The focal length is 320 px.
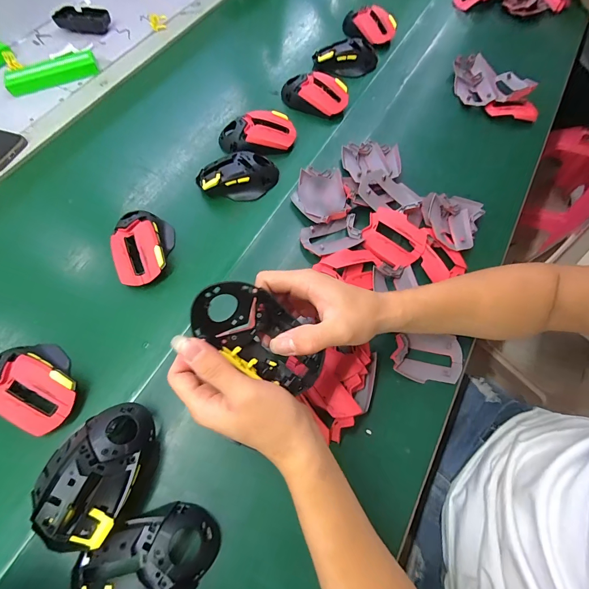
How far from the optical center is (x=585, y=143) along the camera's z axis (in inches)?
34.66

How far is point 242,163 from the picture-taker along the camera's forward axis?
45.2 centimetres

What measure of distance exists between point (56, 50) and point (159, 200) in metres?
0.45

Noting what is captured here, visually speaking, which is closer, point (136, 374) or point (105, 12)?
point (136, 374)

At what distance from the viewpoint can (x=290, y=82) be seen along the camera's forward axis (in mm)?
534

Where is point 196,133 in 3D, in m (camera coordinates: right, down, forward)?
(-0.159, -0.260, 0.515)

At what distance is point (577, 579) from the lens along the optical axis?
0.27 meters

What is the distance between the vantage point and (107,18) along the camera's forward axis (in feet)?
2.02

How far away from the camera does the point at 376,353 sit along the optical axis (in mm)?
357

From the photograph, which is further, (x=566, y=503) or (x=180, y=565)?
(x=566, y=503)

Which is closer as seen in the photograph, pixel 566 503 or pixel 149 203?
pixel 566 503

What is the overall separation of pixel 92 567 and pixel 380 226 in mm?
443

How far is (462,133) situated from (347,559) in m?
0.58

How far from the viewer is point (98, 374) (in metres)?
0.36

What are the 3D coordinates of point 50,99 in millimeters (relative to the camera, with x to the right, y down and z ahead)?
(-421, -337, 551)

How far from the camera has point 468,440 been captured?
1.347 ft

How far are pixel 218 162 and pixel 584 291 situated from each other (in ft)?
1.49

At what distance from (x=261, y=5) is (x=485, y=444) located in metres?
1.07

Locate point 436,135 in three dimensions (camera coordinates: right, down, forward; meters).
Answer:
(0.226, -0.253, 0.508)

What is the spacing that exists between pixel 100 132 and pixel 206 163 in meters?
0.18

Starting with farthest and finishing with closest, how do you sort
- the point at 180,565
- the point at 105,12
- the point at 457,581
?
1. the point at 105,12
2. the point at 457,581
3. the point at 180,565

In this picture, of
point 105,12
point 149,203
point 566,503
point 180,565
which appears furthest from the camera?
point 105,12

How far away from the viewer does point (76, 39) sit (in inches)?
24.37
